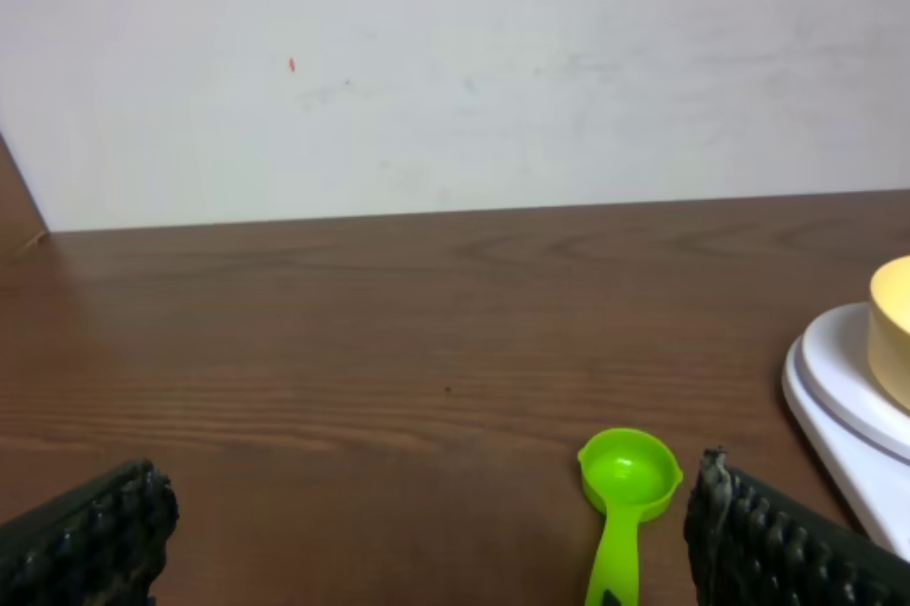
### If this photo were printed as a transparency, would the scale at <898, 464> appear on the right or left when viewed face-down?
left

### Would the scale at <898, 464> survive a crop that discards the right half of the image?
no

